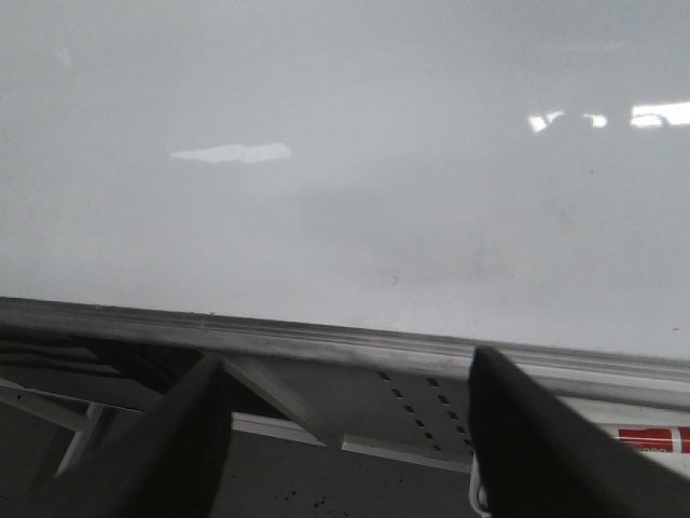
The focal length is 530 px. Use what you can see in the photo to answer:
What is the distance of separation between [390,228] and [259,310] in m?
0.09

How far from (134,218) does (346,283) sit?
0.12 m

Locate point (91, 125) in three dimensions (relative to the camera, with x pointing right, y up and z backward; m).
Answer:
(-0.133, 0.063, -0.274)

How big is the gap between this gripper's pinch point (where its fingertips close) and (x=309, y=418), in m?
0.50

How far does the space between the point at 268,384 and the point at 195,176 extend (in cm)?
29.2

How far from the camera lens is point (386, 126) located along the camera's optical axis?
0.691 ft

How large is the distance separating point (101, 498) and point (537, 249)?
171 millimetres

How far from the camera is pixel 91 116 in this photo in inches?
10.71

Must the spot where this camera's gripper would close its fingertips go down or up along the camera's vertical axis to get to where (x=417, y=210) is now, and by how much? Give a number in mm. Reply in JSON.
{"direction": "up", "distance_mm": 47}

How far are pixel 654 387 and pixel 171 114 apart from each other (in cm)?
23.3

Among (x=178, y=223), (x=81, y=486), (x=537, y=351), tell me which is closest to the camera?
(x=81, y=486)

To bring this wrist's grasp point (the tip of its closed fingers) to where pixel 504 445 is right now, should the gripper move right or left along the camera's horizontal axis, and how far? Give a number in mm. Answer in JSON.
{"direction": "right", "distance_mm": 27}

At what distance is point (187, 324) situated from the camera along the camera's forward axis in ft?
0.93

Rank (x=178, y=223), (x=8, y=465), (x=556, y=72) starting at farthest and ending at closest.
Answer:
(x=8, y=465)
(x=178, y=223)
(x=556, y=72)

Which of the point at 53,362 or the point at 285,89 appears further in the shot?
the point at 53,362

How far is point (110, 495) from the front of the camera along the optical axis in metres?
0.07

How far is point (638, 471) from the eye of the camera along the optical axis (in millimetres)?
70

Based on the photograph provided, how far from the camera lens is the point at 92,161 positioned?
28.1cm

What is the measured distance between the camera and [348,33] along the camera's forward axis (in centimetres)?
20.6

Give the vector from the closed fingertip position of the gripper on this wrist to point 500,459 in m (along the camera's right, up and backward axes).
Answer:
(0.027, -0.007, 0.020)

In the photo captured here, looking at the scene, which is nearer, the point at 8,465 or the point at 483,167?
the point at 483,167

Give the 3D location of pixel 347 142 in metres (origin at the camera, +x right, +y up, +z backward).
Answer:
(-0.001, 0.044, -0.220)

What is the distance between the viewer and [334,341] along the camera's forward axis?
0.25 meters

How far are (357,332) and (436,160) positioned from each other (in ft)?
0.29

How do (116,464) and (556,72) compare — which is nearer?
(116,464)

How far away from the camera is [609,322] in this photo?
197 mm

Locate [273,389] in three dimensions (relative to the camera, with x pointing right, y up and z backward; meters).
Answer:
(-0.073, -0.135, -0.507)
